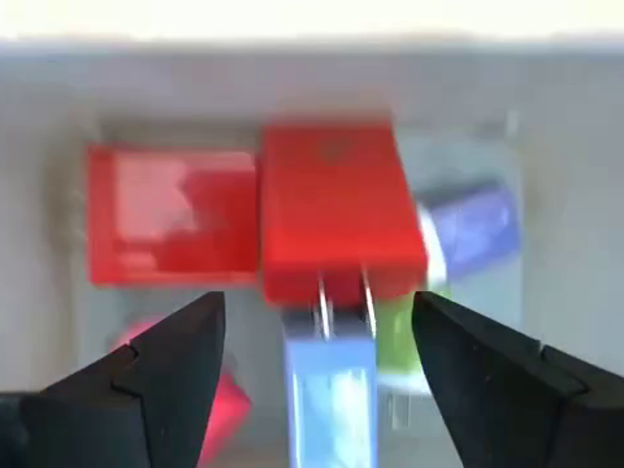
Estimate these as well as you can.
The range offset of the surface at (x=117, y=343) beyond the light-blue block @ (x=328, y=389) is 42mm.
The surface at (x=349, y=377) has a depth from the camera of 121mm.
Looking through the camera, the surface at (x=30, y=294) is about 133mm away.
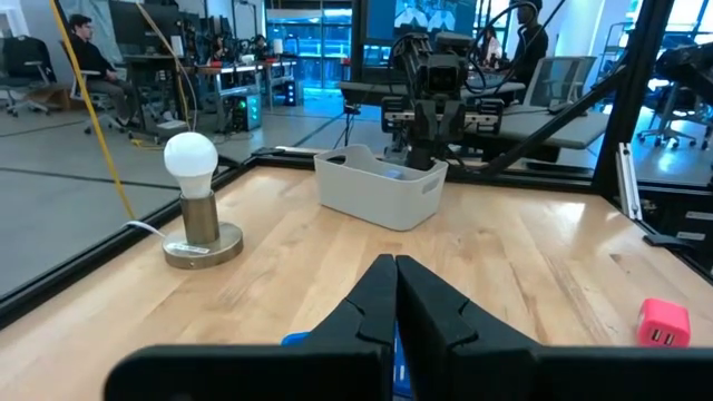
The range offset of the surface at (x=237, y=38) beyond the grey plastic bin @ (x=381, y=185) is 4021mm.
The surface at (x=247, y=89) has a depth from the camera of 4548mm.
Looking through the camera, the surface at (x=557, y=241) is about 533mm away.
